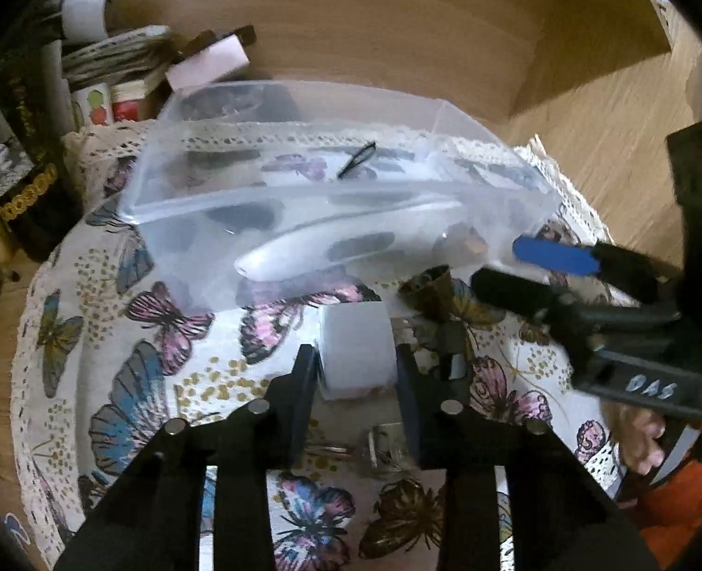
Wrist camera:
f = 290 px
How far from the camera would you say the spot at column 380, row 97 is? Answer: 22.0 cm
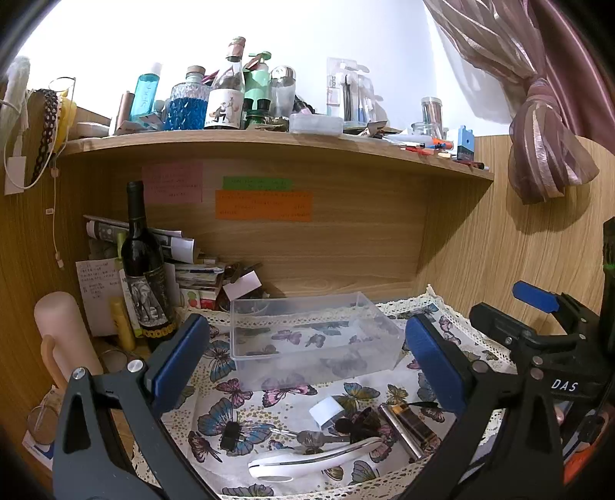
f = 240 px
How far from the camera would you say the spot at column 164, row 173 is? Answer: 41.6 cm
